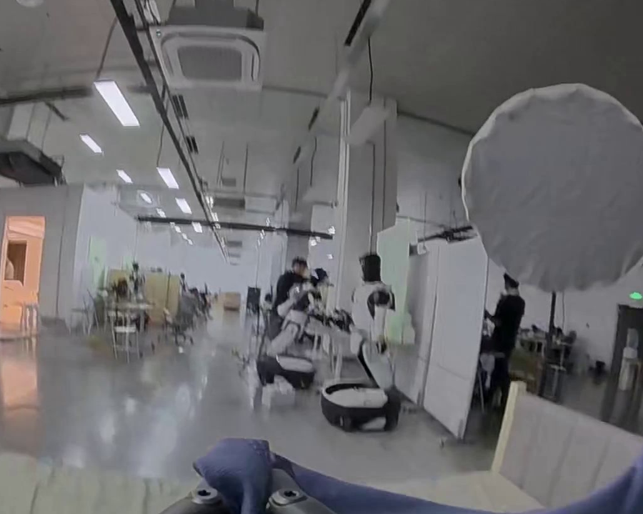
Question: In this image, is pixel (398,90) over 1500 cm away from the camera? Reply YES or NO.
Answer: NO

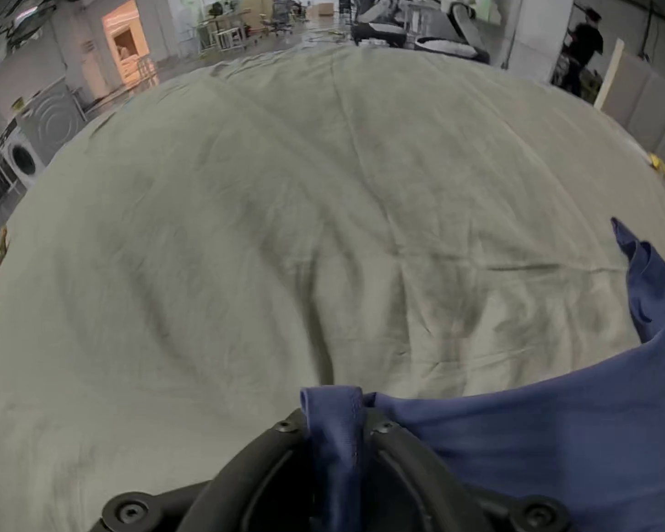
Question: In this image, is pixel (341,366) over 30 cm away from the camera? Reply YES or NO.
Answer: NO

